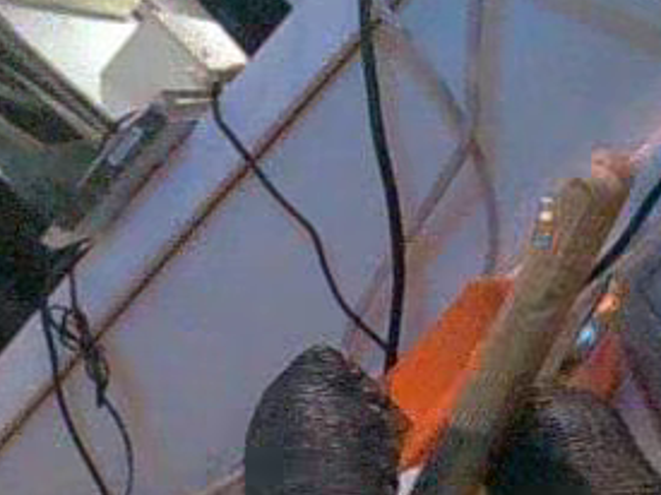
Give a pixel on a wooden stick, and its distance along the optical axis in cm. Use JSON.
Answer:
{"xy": [517, 359], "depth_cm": 9.0}

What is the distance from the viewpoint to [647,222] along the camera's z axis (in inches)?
20.77

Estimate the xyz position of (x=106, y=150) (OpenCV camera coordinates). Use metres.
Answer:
(-0.119, -0.051, 0.533)

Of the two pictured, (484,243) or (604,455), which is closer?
(604,455)

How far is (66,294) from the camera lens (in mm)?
585

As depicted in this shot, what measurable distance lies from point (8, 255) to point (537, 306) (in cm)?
62.2

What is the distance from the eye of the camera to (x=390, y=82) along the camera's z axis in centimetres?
53.6

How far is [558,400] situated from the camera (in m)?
0.090

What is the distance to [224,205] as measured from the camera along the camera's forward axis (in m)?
0.564

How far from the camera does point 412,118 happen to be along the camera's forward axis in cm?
53.8

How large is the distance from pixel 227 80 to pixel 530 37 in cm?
16.8

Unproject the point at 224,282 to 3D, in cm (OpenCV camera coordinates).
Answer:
(-6.2, 2.2, 57.3)

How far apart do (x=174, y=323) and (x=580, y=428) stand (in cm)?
51.6

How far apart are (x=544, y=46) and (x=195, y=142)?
7.76 inches

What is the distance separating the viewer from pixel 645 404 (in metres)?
0.351

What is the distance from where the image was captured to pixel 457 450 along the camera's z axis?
92mm
